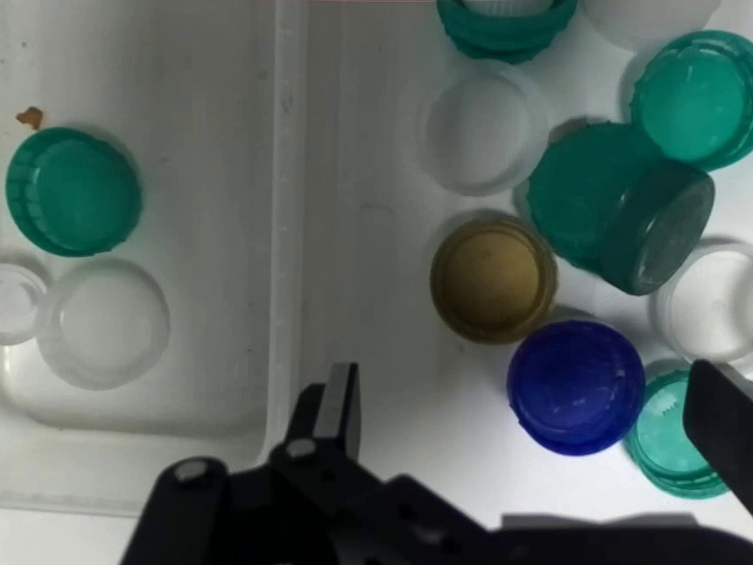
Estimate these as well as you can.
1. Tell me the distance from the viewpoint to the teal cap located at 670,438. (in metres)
roughly 0.210 metres
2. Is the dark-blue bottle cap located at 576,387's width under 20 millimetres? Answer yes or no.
no
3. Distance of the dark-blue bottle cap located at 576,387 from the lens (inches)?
roughly 7.9 inches
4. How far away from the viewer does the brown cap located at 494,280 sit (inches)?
roughly 8.1 inches
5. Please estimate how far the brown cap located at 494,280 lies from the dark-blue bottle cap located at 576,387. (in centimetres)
roughly 4.3 centimetres
